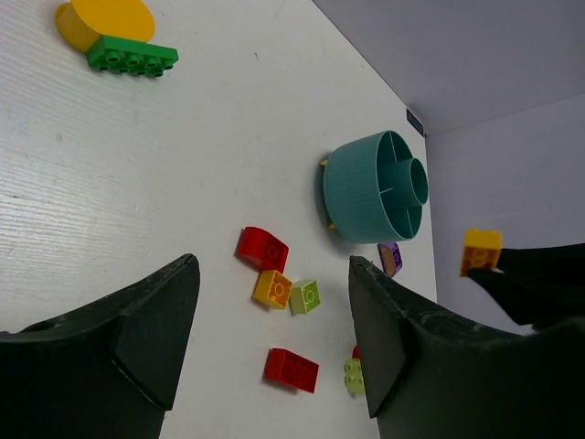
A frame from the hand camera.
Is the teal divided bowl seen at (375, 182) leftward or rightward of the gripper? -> Right.
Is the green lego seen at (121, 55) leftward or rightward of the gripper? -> Left.
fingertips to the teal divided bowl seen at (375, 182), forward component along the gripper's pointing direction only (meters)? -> Around 0.221m.
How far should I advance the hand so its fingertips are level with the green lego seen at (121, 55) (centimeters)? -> Around 18.6cm.
